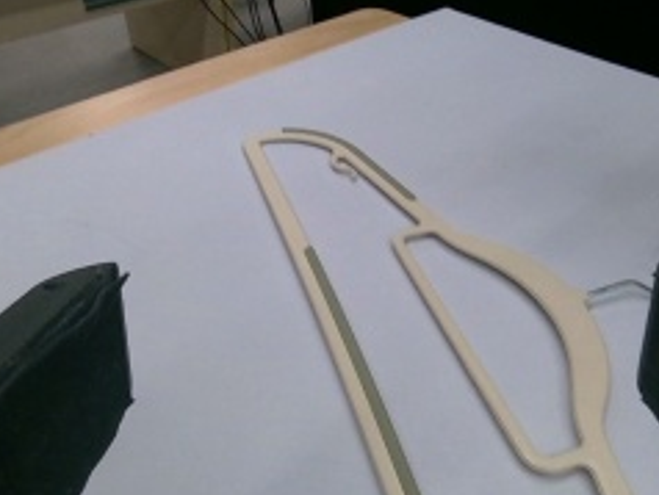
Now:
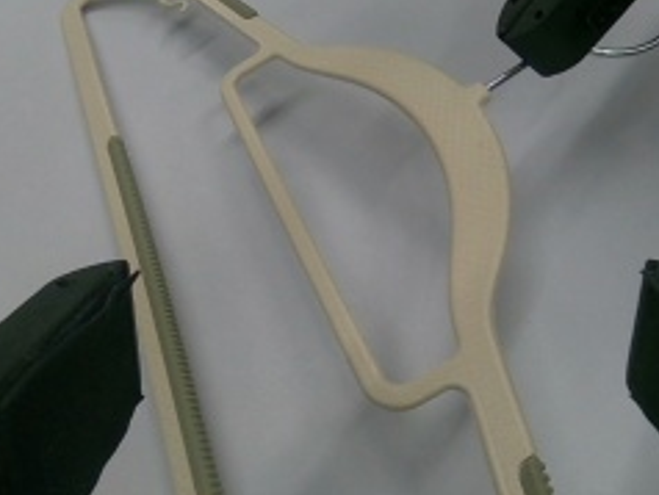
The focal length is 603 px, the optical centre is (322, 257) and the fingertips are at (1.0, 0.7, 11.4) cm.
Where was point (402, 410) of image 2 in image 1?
[546, 474]
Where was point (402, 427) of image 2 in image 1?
[547, 486]
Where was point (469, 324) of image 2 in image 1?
[589, 429]
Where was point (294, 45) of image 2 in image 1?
[448, 229]
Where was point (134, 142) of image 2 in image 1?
[322, 253]
